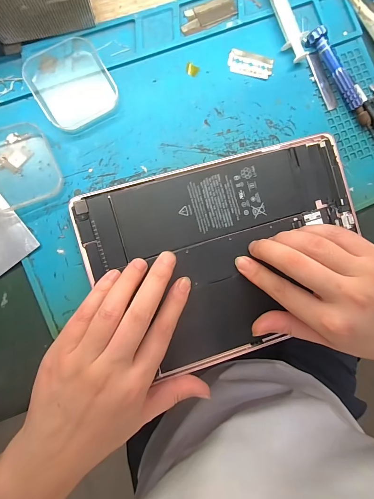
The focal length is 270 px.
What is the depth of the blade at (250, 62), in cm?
26.0
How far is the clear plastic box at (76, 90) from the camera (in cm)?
23.7
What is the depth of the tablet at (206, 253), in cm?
24.9
